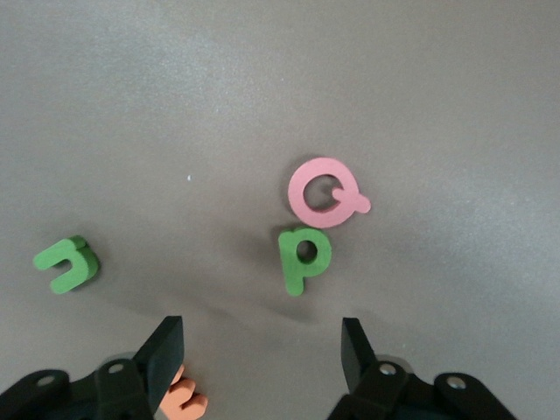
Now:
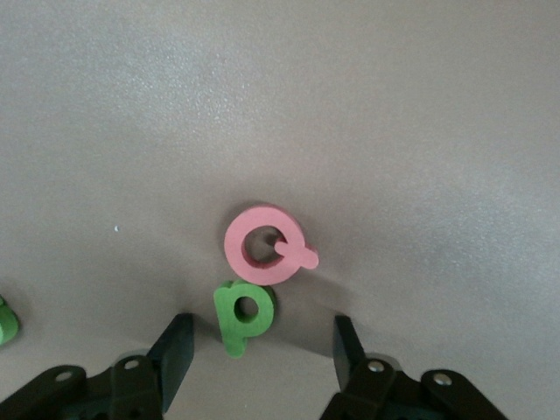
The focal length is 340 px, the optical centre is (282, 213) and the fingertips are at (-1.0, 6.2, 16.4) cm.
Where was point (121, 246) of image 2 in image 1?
[193, 193]
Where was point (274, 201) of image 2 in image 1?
[331, 154]
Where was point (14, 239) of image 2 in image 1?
[97, 187]
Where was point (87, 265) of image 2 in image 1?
[161, 211]
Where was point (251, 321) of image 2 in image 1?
[311, 262]
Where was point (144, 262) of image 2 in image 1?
[213, 209]
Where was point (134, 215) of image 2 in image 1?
[204, 166]
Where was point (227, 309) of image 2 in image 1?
[290, 251]
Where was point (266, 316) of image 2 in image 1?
[324, 257]
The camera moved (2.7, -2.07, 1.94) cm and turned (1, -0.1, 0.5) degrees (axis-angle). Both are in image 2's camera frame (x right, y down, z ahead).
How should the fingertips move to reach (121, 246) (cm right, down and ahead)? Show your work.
Same point in image 1: (193, 193)
Lens distortion: small
With the camera's turn undone = (193, 193) rotated by (-1, 0.1, -0.5) degrees = (194, 200)
Shift in x = 194 - 121 = 73 px
Pixels from centre = 194 - 282 = -88 px
Depth = (focal length · move right - pixels from centre · move ahead) / shift = (340 · 2.7 - (-88) · 1.94) / 73 = (918 - (-170.72)) / 73 = 1088.72 / 73 = 14.9 cm
Right of the camera = (x - centre x) · depth / focal length = (121 - 282) · 14.9 / 340 = -7.1 cm
Down from the camera = (y - centre y) · depth / focal length = (246 - 213) · 14.9 / 340 = 1.4 cm
Offset = (right, down, depth) - fingertips = (-7.1, 1.4, 14.9) - (-1.0, 6.2, 16.4) = (-6.1, -4.8, -1.5) cm
Is that point where the fingertips would close? no
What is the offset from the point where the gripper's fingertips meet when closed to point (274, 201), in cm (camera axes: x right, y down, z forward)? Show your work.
Same point in image 1: (331, 154)
Lens distortion: small
With the camera's turn undone = (331, 154) rotated by (-1, 0.1, -0.5) degrees = (331, 160)
Shift in x = 331 - 274 = 57 px
Pixels from centre = 331 - 282 = 49 px
Depth = (focal length · move right - pixels from centre · move ahead) / shift = (340 · 2.7 - 49 · 1.94) / 57 = (918 - 95.06) / 57 = 822.94 / 57 = 14.4 cm
Right of the camera = (x - centre x) · depth / focal length = (274 - 282) · 14.4 / 340 = -0.3 cm
Down from the camera = (y - centre y) · depth / focal length = (201 - 213) · 14.4 / 340 = -0.5 cm
Offset = (right, down, depth) - fingertips = (-0.3, -0.5, 14.4) - (-1.0, 6.2, 16.4) = (0.7, -6.7, -2.0) cm
Is that point where the fingertips would close? no
